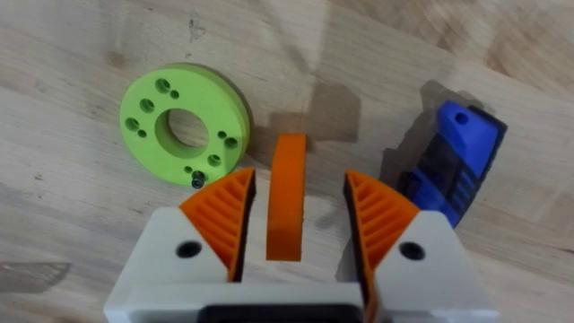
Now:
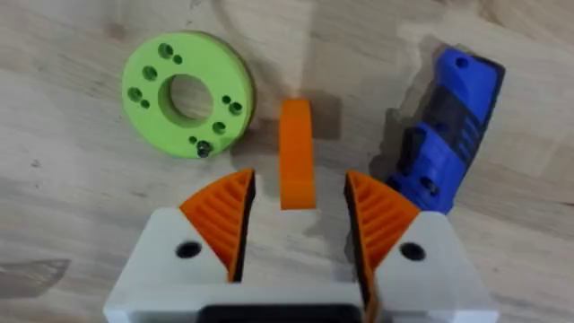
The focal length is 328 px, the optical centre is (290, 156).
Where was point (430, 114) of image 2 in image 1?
[426, 161]
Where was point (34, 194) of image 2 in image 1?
[37, 203]
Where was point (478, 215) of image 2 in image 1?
[471, 254]
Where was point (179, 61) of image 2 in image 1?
[176, 96]
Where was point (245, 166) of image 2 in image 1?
hidden
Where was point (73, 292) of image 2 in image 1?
[73, 292]
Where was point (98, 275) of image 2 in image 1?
[97, 280]
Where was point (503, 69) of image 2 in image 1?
[505, 126]
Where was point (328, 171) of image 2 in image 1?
[322, 203]
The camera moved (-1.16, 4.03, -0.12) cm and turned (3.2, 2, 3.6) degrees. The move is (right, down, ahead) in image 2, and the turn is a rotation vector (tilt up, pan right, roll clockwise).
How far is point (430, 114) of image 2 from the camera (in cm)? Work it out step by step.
In image 1: (426, 161)
Lens distortion: small
Corrected for the turn = (426, 161) rotated by (-3.2, -2, -3.6) degrees = (414, 171)
Shift in y = 171 − 114 = 57 px
Pixels from centre = 171 − 156 = 15 px
Depth = (focal length × move down − pixels from centre × move ahead) / shift = (328 × 4.03 − 15 × (-0.12)) / 57 = (1321.84 − (-1.8)) / 57 = 1323.64 / 57 = 23.2 cm
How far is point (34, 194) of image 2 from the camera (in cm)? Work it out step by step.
In image 1: (37, 203)
Lens distortion: small
Corrected for the turn = (37, 203) rotated by (-3.2, -2, -3.6) degrees = (19, 240)
Shift in y = 240 − 194 = 46 px
Pixels from centre = 240 − 156 = 84 px
Depth = (focal length × move down − pixels from centre × move ahead) / shift = (328 × 4.03 − 84 × (-0.12)) / 46 = (1321.84 − (-10.08)) / 46 = 1331.92 / 46 = 29.0 cm
